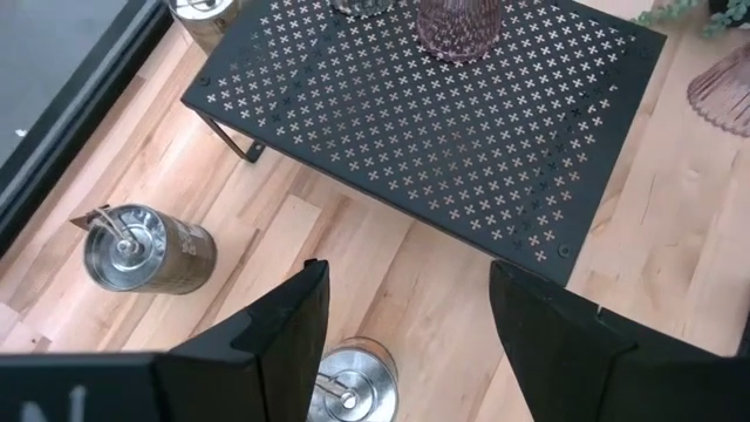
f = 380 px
Quick one: fingertip distance to the matt black perforated metal tray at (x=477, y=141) (inches)?
Around 7.7 inches
